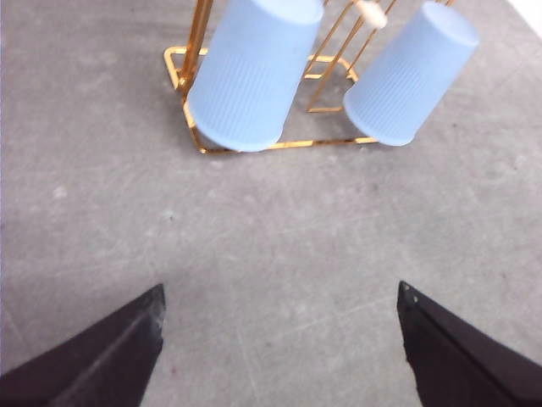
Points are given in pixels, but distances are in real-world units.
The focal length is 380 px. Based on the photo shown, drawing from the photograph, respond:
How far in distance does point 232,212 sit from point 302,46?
0.474 feet

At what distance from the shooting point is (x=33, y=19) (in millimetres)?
347

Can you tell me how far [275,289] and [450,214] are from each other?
236 mm

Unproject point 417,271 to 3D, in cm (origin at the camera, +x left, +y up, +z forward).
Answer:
(-13.1, -6.6, 37.2)

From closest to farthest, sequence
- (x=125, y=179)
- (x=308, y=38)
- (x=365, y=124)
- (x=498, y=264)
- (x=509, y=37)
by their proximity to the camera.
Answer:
(x=308, y=38)
(x=125, y=179)
(x=365, y=124)
(x=498, y=264)
(x=509, y=37)

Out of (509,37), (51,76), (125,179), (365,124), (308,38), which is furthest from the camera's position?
(509,37)

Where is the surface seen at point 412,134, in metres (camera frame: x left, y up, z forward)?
(-0.137, 0.072, 0.403)

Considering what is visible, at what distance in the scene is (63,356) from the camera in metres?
0.082

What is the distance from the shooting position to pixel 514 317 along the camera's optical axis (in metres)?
0.390

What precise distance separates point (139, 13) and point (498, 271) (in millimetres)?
465

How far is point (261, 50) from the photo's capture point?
247 millimetres

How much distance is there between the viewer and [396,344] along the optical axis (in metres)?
0.323

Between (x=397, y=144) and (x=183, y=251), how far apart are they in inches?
9.68

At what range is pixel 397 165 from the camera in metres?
0.438

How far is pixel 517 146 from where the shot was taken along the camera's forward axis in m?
0.557

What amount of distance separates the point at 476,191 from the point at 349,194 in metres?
0.186

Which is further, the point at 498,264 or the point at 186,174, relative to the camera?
the point at 498,264

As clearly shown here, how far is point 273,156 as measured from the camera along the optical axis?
1.230 feet

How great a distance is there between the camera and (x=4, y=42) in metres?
0.324

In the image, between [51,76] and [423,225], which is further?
[423,225]

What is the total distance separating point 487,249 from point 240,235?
0.924 feet

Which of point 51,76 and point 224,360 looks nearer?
point 224,360

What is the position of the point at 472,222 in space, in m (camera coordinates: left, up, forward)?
(-0.215, -0.022, 0.437)
